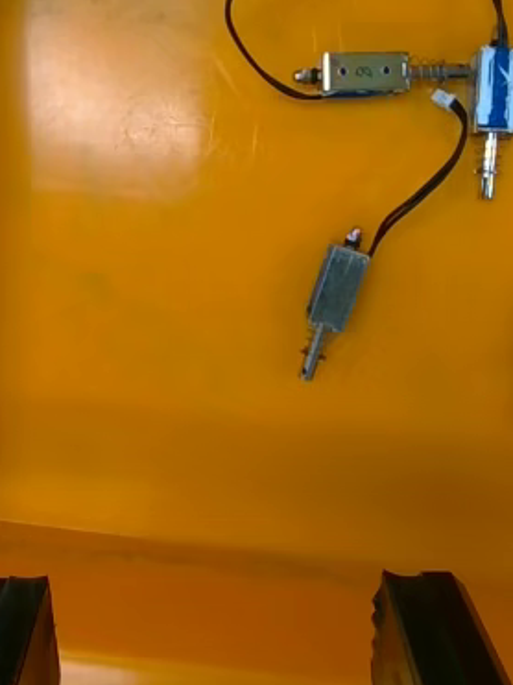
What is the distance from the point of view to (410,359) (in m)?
0.28

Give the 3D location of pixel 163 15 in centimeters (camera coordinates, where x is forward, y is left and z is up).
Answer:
(25.0, 3.4, 11.8)

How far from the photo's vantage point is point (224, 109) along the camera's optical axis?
0.843 ft

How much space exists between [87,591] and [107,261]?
11.7 centimetres

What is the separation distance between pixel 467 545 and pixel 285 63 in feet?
0.64

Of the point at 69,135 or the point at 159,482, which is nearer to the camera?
the point at 69,135

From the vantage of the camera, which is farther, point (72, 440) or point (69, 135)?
point (72, 440)

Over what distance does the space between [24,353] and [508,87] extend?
20.0cm

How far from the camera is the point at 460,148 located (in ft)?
0.84

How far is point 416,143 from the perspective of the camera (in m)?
0.26

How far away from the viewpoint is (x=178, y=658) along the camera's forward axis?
0.24 meters

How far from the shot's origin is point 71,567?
0.27 metres

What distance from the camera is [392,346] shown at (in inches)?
10.87

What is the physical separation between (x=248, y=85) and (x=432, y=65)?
65 millimetres

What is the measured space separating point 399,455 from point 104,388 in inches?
4.53

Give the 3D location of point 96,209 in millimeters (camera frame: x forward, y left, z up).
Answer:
(265, 60, 50)

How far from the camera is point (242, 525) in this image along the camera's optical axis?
29.0 centimetres

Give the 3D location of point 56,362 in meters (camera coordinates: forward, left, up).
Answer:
(0.277, 0.077, -0.007)

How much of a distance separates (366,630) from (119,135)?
0.634 feet

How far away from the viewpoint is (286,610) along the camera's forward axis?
0.27m
